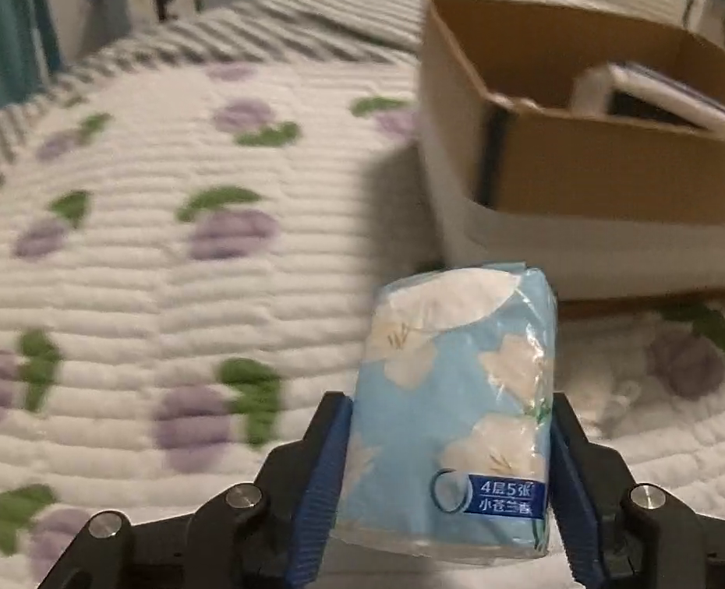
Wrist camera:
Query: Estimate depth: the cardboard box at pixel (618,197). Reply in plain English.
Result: It's about 0.159 m away.
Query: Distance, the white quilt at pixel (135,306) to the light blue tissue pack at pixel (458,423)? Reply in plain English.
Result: Around 0.199 m, point to point.
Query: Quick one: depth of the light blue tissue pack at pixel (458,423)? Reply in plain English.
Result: About 0.098 m from the camera.
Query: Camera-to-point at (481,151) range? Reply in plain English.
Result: The point at (481,151) sits about 0.156 m away.
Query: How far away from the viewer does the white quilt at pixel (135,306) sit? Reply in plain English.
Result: That's 0.237 m.
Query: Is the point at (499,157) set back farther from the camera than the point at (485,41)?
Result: No
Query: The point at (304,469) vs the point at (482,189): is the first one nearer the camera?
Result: Yes
